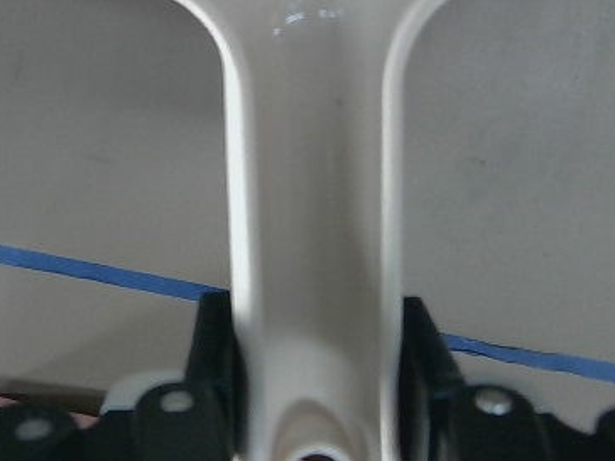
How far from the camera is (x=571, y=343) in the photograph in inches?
15.08

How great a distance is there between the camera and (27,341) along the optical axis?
374 millimetres

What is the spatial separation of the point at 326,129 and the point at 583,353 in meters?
0.28

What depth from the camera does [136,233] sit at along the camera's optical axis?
353 mm

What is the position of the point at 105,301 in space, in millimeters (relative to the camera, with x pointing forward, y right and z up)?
(366, -95, -34)

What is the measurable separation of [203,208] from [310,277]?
209mm

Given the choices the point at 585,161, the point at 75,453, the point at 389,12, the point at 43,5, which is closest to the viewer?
the point at 75,453

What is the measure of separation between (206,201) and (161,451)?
0.25m

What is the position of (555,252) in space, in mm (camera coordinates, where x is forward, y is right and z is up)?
(366, 112, -10)

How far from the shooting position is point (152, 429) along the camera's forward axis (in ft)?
0.34

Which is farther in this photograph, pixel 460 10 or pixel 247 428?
pixel 460 10

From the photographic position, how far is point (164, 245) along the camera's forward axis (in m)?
0.36

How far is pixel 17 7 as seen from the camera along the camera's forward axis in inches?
12.06

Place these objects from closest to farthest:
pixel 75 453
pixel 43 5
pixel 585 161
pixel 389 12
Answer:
pixel 75 453 < pixel 389 12 < pixel 43 5 < pixel 585 161

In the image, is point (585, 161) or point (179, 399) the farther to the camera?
point (585, 161)

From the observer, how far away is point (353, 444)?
148 millimetres

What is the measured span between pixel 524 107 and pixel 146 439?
276 mm

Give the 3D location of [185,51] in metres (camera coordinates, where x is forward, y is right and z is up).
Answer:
(0.316, -0.050, 0.074)

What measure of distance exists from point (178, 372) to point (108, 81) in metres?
0.22

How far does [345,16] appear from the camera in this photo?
14.5cm

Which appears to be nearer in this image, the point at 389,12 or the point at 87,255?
the point at 389,12

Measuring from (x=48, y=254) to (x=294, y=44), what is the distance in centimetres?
24.7

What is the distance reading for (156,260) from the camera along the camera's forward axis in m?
0.36
